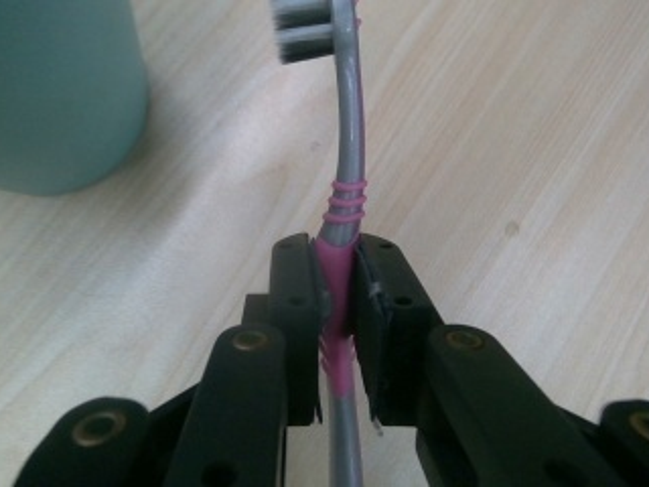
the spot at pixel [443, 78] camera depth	18.3 cm
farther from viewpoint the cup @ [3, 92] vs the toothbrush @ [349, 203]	the toothbrush
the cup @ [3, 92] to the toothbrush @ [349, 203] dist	6.9 cm
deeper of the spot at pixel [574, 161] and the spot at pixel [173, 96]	the spot at pixel [574, 161]
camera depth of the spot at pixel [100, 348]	14.7 cm
